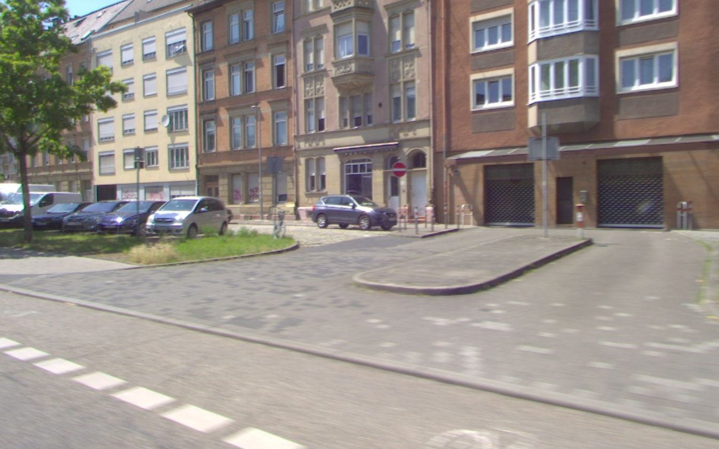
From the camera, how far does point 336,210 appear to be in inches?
1002

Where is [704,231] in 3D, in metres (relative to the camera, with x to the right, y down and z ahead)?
(12.74, 0.26, 19.31)

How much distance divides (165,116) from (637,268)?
3685 centimetres

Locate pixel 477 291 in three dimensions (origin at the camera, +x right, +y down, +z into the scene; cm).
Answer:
(190, 104, 847)

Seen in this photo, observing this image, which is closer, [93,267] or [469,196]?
[93,267]

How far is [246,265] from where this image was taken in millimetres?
12424

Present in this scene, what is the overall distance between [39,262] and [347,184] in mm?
19681

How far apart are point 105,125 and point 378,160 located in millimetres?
28453

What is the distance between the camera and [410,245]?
663 inches

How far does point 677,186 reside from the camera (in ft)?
66.9

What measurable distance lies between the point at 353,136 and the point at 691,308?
24.0 meters

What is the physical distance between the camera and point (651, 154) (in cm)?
1935

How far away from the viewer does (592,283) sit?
9.27m

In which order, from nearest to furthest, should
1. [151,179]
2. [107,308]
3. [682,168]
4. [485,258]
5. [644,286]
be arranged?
[107,308] < [644,286] < [485,258] < [682,168] < [151,179]

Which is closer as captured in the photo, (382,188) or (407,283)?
(407,283)

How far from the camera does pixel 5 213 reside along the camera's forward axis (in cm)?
2583

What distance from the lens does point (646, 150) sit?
1944 cm

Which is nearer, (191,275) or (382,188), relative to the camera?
(191,275)

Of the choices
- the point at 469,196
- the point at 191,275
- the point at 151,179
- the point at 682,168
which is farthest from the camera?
the point at 151,179

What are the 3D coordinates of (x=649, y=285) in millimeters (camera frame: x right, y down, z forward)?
(4985, 1005, 9037)

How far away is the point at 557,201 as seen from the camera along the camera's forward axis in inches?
922

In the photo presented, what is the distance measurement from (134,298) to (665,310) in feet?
26.1

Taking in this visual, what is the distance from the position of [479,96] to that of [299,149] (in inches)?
453
